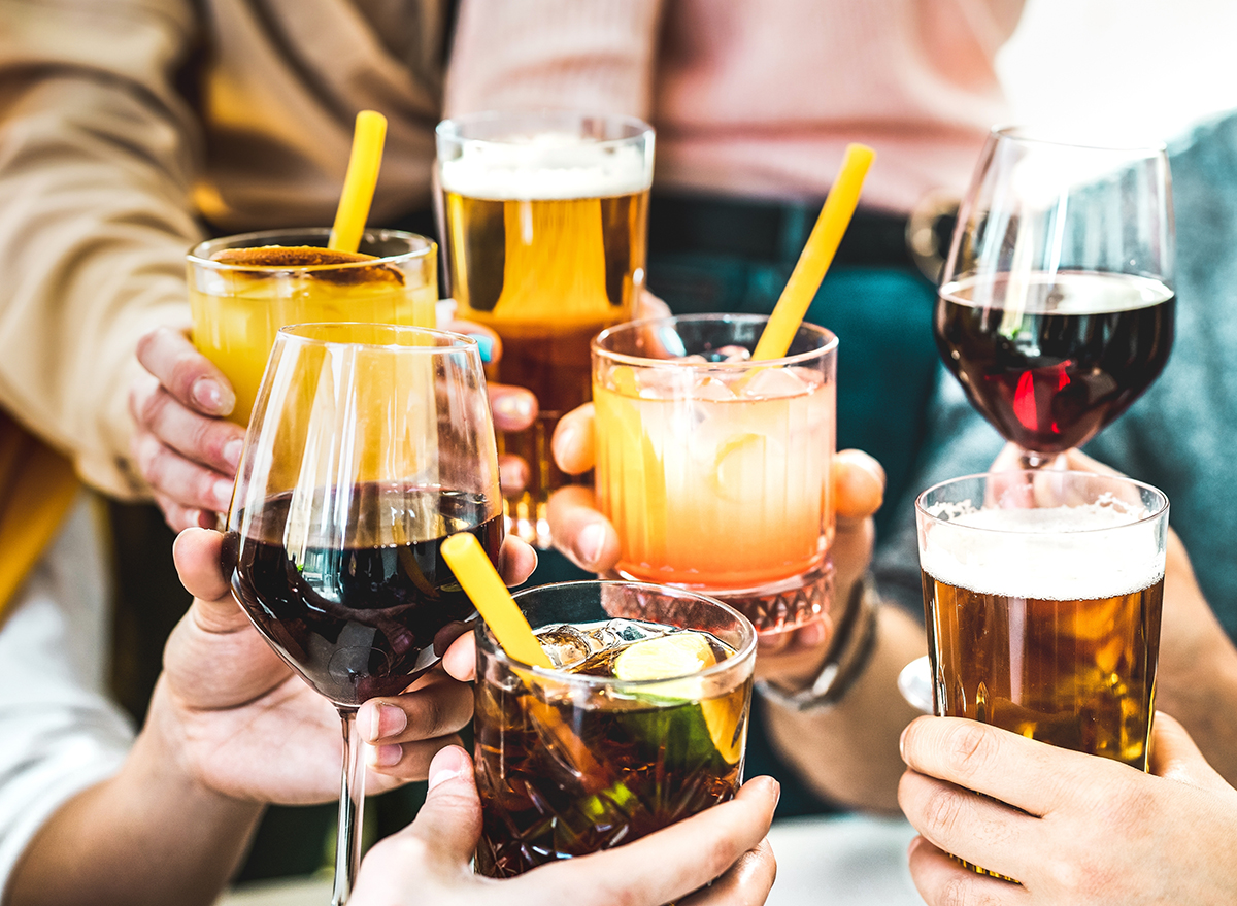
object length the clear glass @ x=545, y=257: 15.9 cm
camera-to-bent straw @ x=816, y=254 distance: 57.1 cm
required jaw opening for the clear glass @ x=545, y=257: 7.2 cm
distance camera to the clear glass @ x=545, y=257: 62.8 cm
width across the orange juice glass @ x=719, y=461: 8.3 cm
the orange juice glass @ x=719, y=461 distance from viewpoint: 56.7 cm
